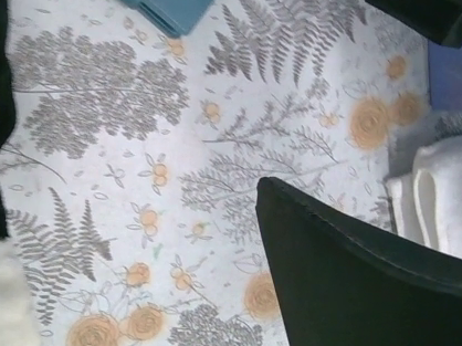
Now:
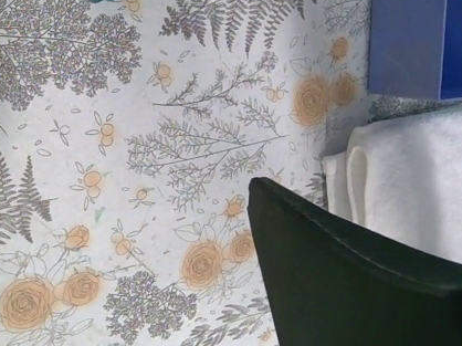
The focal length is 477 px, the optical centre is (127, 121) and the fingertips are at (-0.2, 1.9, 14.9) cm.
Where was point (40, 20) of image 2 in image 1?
[89, 73]
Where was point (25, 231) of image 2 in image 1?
[88, 271]
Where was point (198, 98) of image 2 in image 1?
[249, 132]
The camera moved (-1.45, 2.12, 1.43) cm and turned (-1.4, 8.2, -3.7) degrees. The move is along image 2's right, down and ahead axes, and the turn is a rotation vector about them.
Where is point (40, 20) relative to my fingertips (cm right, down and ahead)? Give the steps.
In image 1: (89, 73)
Lens distortion: small
Without the rotation = (89, 73) rotated by (1.4, -8.2, 3.7) degrees = (23, 55)
Shift in y = 55 - 20 = 35 px
Pixels from centre = 55 - 121 = -66 px
Depth = (focal length * move down - pixels from centre * move ahead) / shift = (477 * 2.12 - (-66) * 1.43) / 35 = (1011.24 - (-94.38)) / 35 = 1105.62 / 35 = 31.6 cm
Right of the camera = (x - centre x) * depth / focal length = (40 - 127) * 31.6 / 477 = -5.8 cm
Down from the camera = (y - centre y) * depth / focal length = (20 - 121) * 31.6 / 477 = -6.7 cm
From the fingertips = (right, down, depth) - fingertips = (-5.8, -6.7, 31.6) - (-0.2, 1.9, 14.9) = (-5.6, -8.6, 16.7) cm
Would the fingertips close on that exact spot? no
